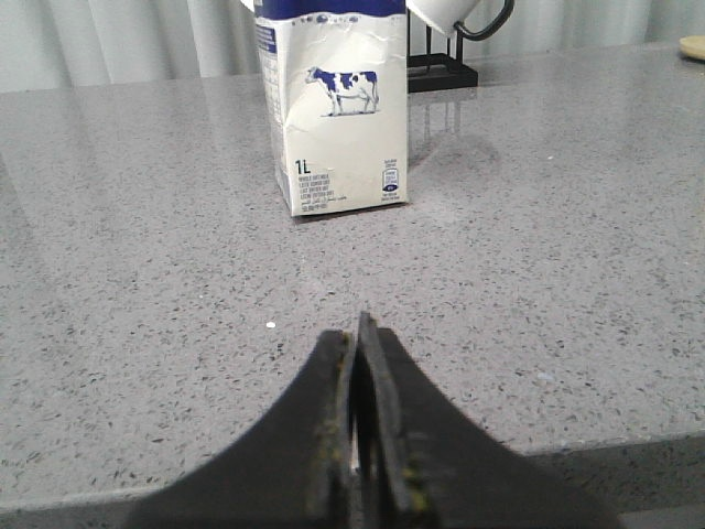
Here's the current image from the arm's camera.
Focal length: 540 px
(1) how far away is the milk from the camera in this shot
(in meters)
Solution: The milk sits about 0.296 m away.
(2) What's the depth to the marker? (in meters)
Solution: I can't find the marker in this picture.
